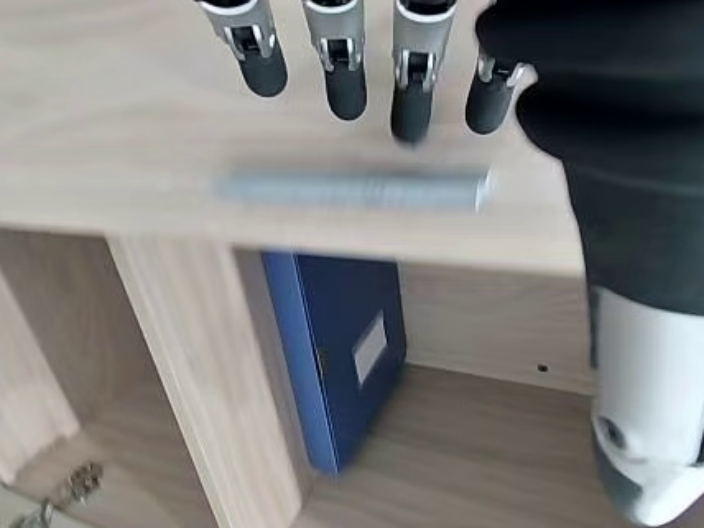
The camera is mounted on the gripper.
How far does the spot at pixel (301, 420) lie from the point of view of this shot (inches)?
19.9 in.
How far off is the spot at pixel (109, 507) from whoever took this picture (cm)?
56.5 cm.
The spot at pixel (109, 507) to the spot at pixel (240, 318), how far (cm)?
31.5 cm.
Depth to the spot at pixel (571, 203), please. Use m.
0.066 m.
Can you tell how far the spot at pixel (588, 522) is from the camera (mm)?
455 mm.
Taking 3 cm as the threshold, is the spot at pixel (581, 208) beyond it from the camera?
Yep.
